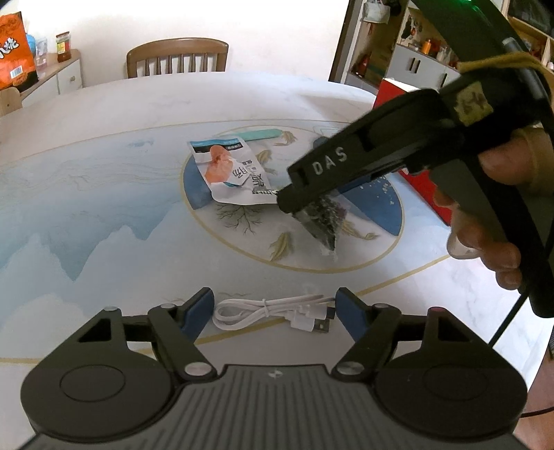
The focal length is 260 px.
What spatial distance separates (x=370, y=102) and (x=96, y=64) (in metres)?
1.157

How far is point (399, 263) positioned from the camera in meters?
0.221

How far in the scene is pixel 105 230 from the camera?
0.618 feet

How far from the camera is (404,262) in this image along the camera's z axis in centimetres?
22.3

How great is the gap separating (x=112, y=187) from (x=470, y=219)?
29.3 centimetres

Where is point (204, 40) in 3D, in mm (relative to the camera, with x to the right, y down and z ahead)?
(-306, -832, 874)

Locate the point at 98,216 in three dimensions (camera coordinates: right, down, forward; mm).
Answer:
(-161, -14, 196)

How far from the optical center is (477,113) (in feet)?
0.211

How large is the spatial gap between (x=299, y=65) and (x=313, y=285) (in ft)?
4.428

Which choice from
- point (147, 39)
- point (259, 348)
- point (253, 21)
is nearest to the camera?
point (259, 348)

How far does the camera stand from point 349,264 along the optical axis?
0.688 feet

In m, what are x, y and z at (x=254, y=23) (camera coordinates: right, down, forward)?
(-0.097, -0.975, 0.922)

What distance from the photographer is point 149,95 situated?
39.6 centimetres

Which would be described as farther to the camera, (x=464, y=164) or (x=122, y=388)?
(x=464, y=164)

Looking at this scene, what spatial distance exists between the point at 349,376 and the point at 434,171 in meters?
0.101

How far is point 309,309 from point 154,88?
501 mm

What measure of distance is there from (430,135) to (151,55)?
3.764 ft

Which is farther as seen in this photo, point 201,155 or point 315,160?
point 201,155

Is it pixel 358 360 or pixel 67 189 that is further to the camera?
pixel 67 189

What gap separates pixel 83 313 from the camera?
13.8 cm

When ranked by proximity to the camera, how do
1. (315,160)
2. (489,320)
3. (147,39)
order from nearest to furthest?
(315,160)
(489,320)
(147,39)

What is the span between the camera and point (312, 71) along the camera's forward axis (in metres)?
1.223

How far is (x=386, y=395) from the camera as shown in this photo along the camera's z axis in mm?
47
